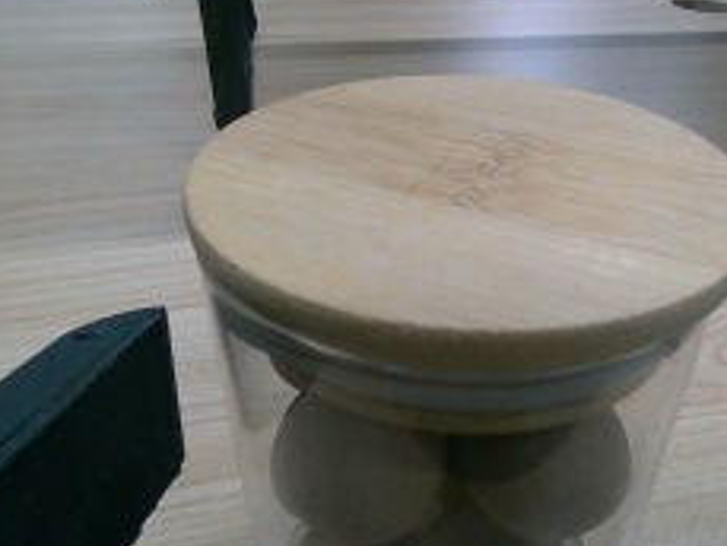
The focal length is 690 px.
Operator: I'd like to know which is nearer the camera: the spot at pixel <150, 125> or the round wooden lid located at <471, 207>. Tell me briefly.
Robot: Should be the round wooden lid located at <471, 207>.
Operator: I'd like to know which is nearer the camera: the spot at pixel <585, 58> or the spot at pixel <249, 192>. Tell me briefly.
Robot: Should be the spot at pixel <249, 192>.
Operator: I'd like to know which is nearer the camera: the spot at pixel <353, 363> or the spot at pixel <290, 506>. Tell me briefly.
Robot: Should be the spot at pixel <353, 363>.
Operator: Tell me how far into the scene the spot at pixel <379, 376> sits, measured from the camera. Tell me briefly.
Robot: 6.9 centimetres, roughly.
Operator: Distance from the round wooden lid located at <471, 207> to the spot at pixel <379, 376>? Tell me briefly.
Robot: About 2.5 centimetres.
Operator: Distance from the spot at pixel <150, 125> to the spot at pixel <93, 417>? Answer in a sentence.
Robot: My estimate is 30.5 centimetres.
